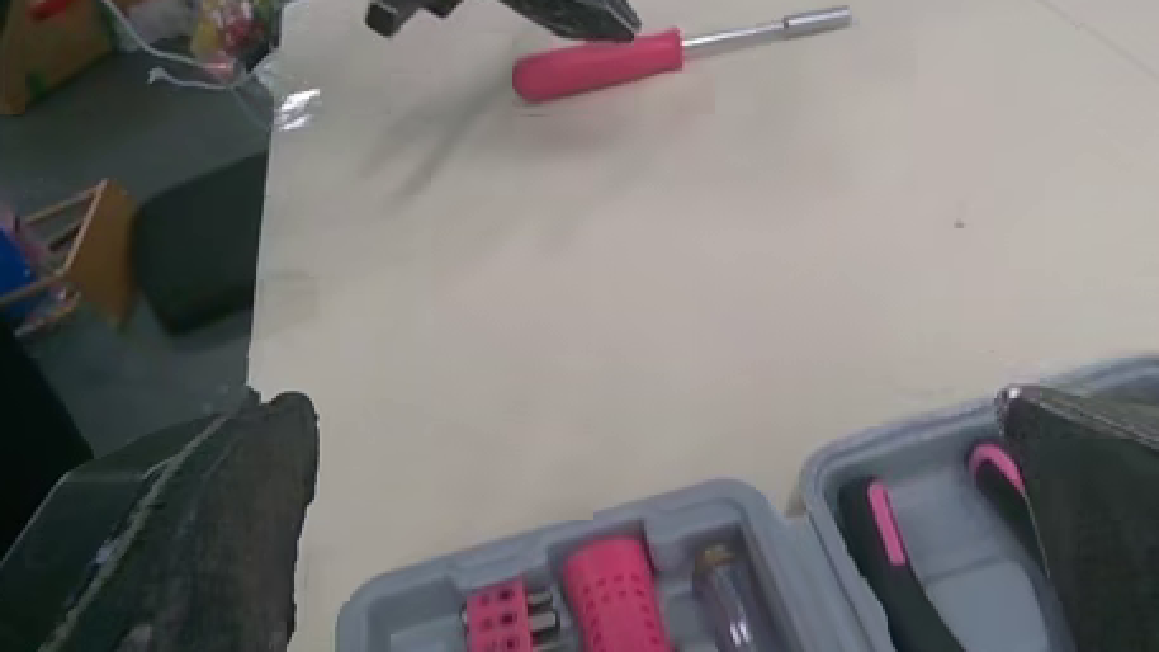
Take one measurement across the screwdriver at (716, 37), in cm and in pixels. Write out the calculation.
Real size ≈ 17.1 cm
Edges: (512, 84), (843, 8)
Size in pixels = √((843 - 512)² + (84 - 8)²) = 340 px
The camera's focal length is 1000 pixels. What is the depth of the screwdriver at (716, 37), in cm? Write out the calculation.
Distance = focal length × real size / size in pixels = 1000 × 17.1 / 340 = 50.3 cm
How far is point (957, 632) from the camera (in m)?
0.236
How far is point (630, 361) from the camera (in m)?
0.343
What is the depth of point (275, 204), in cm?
46.7
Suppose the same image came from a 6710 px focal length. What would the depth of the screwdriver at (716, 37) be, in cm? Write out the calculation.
Distance = focal length × real size / size in pixels = 6710 × 17.1 / 340 = 337.5 cm
